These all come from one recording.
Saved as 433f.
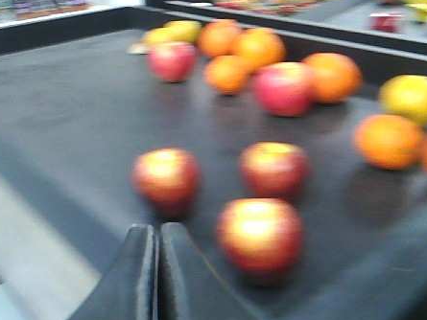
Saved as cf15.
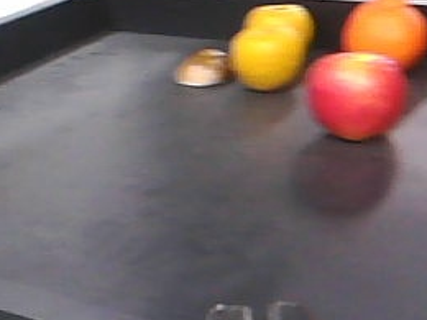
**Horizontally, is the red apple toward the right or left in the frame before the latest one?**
right

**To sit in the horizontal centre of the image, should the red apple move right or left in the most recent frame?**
left

